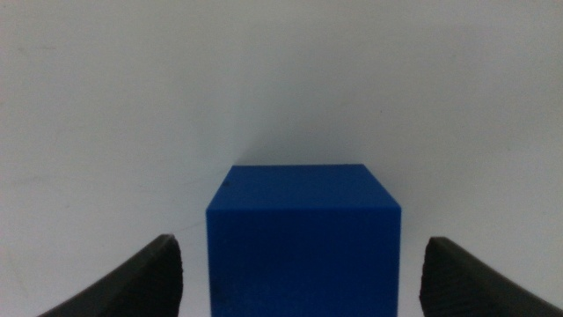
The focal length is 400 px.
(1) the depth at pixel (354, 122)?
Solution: 15.3 centimeters
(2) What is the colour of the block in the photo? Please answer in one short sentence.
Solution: The block is blue.
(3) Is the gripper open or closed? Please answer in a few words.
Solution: Open, with fingers apart
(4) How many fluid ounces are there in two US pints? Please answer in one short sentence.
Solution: Two US pints are equal to 32 US fluid ounces.
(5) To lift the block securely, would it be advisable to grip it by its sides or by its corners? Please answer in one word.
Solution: Sides
